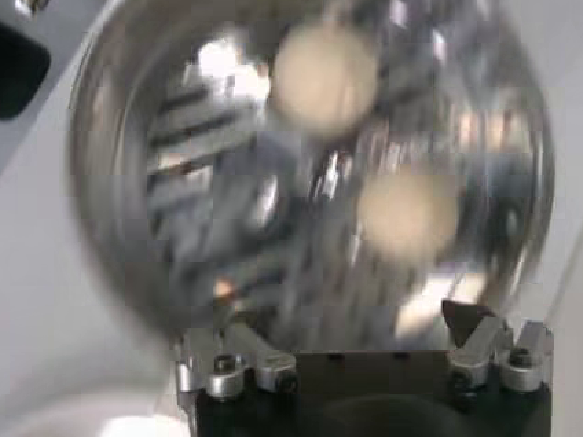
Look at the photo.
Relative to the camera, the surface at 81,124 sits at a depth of 10.3in.
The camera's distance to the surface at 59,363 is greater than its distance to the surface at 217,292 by 5.1in.
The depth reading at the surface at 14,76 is 36.1in.
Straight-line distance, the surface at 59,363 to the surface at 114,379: 2.1in.
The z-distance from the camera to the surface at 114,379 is 18.2in.
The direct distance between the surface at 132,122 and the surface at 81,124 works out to 2.2in.
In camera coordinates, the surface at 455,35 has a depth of 12.1in.
